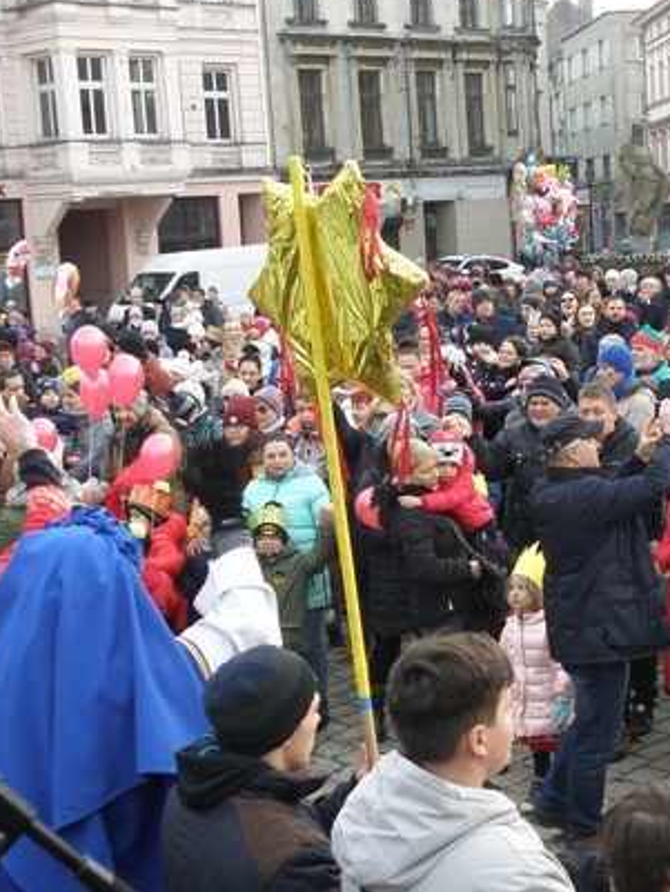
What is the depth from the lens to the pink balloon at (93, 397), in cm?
918.8
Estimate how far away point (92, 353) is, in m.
10.555
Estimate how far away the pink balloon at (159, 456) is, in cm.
739.1
